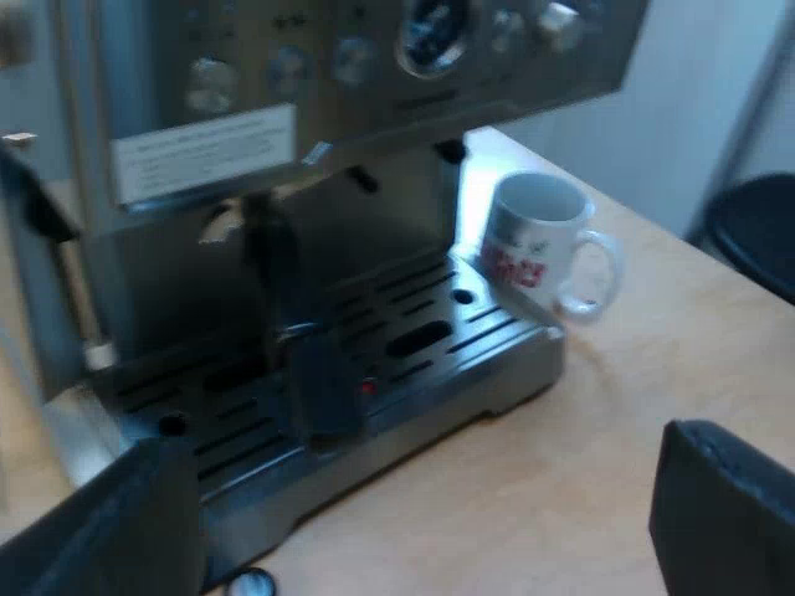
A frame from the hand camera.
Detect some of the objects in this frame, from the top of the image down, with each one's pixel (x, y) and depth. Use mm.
1. white mug: [537, 222]; 561 mm
2. silver espresso machine: [231, 224]; 382 mm
3. black stool: [752, 224]; 1127 mm

